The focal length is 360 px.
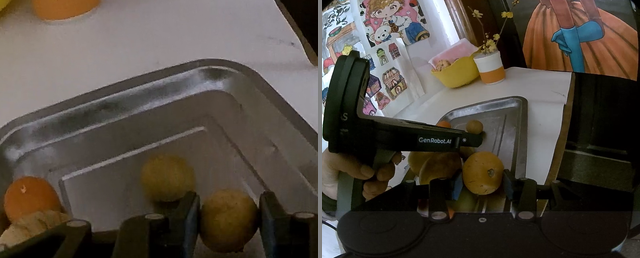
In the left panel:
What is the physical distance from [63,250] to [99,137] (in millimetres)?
152

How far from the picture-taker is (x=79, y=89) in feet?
0.920

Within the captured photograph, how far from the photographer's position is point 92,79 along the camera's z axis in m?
0.288

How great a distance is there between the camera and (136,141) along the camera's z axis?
0.233 m

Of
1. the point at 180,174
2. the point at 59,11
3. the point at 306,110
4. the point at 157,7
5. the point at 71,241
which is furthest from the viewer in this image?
the point at 157,7

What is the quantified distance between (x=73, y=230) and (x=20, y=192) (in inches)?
3.69

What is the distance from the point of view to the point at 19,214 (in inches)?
6.95

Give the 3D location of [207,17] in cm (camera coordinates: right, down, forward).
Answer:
(4.9, -11.7, 35.9)

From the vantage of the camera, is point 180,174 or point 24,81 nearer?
point 180,174

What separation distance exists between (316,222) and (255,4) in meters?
0.337

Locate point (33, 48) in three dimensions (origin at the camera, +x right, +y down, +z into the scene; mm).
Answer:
(-124, -76, 327)

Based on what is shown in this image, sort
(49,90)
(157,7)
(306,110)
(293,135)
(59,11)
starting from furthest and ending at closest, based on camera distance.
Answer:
(157,7), (59,11), (49,90), (306,110), (293,135)

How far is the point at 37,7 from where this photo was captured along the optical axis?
0.351 m

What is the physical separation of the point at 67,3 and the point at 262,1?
22.3 cm

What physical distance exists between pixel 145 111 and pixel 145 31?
120 mm

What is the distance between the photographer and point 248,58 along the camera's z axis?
30.4 centimetres

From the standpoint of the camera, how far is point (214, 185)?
204 mm

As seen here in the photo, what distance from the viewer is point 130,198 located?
0.204 metres

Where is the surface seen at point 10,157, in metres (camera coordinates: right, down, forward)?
(-0.101, 0.020, 0.226)

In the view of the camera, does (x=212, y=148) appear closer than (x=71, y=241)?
No

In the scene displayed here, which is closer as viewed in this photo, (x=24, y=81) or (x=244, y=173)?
(x=244, y=173)

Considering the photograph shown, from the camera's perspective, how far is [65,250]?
9.0cm

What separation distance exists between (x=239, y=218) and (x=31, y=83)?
8.67 inches
